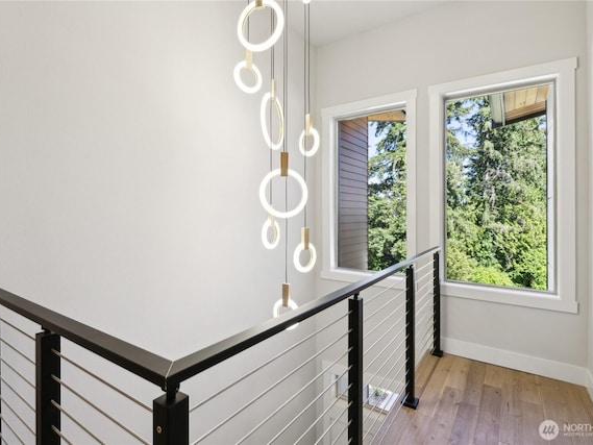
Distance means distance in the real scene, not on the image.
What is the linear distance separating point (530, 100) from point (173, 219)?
116 inches

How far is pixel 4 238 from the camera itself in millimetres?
1607

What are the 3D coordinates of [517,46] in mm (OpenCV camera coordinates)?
(1734, -1382, 2626)

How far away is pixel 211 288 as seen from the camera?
2.62 m

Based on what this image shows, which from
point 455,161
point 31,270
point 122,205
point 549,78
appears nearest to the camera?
point 31,270

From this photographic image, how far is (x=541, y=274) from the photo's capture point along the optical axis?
2.67 meters

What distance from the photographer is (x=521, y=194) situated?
2757 mm

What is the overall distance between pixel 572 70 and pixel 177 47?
2820 mm

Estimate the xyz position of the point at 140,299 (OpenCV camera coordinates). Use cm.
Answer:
(-99, 49, 215)

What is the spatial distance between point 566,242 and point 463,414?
4.82 feet

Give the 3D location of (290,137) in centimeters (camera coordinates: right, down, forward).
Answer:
(-6, -87, 344)

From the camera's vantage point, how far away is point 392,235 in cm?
346

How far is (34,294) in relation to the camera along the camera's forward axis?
170 centimetres

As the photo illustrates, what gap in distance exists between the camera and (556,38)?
2471 mm

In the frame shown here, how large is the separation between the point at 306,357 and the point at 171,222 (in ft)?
7.49

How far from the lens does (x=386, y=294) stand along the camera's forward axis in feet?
11.4

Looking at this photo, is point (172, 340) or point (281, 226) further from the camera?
point (281, 226)

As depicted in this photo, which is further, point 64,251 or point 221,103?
point 221,103

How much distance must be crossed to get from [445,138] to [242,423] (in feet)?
10.2

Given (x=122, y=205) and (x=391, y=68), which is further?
(x=391, y=68)

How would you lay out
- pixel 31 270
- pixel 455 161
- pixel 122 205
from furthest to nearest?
pixel 455 161 > pixel 122 205 > pixel 31 270

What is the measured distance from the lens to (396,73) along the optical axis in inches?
127

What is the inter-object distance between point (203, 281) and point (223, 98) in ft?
4.76
